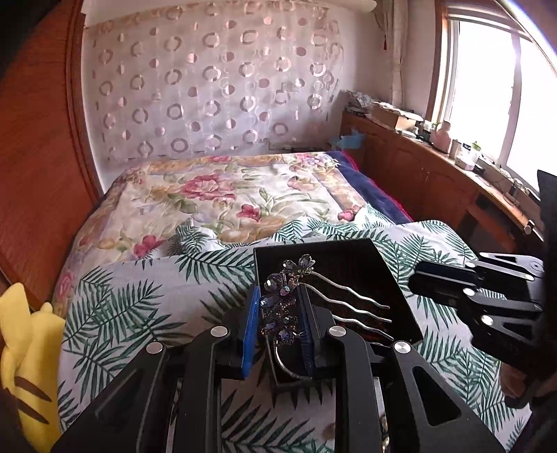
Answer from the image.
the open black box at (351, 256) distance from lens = 22 centimetres
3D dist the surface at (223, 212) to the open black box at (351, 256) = 65 centimetres
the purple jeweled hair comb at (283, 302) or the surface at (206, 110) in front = the purple jeweled hair comb at (283, 302)
